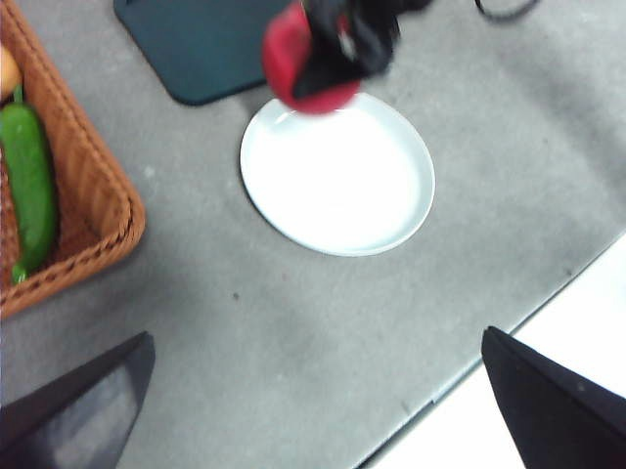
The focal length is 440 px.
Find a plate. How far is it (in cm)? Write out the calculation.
Location: (342, 187)
Endpoints: (244, 183), (434, 169)
Apparent size = √((434 − 244)² + (183 − 169)²) = 191 px
Physical size ≈ 18.6 cm
Distance = focal length × physical size / apparent size = 440 × 18.6 / 191 = 42.8 cm
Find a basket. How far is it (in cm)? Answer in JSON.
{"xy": [93, 187], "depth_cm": 32.6}
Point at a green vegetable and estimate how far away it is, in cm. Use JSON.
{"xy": [29, 187], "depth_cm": 32.7}
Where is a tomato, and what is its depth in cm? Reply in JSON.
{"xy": [289, 63], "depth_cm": 31.1}
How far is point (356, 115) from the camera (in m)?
0.46
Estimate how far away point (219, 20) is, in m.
0.49
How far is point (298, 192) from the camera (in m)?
0.41
